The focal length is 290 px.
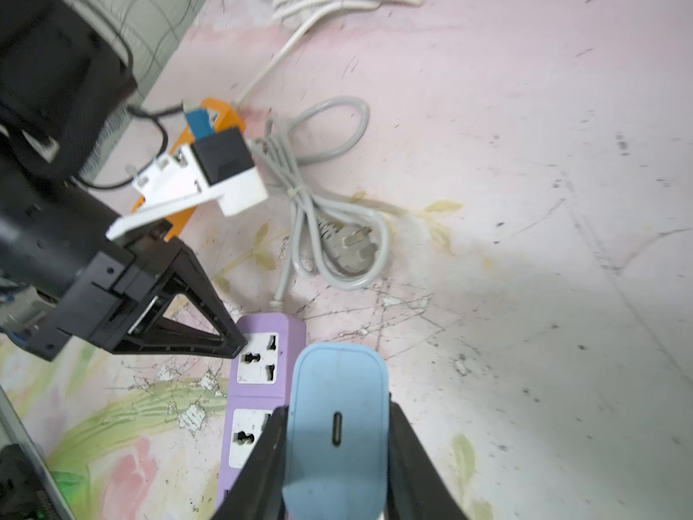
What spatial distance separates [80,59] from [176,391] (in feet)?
0.804

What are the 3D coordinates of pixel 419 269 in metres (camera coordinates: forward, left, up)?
(0.234, -0.057, -0.007)

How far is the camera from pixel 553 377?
190mm

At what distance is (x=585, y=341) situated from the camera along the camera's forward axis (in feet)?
0.624

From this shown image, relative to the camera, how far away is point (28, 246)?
0.448ft

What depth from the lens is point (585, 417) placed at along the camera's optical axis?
18.0 centimetres

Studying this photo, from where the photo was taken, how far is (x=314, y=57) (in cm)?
34.4

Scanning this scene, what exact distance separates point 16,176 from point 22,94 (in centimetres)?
3.8

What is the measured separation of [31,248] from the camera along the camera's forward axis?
137 millimetres

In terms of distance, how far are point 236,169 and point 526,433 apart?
232 mm

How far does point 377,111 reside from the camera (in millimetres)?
292

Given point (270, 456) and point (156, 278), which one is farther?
point (156, 278)

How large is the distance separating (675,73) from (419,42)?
0.653ft

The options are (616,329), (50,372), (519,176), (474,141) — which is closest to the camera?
(616,329)

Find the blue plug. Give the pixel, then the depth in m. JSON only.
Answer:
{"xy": [338, 392], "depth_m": 0.083}

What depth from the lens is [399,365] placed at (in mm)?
217

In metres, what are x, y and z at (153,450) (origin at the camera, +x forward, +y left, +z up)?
(0.253, 0.172, -0.158)

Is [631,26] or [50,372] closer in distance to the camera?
[631,26]
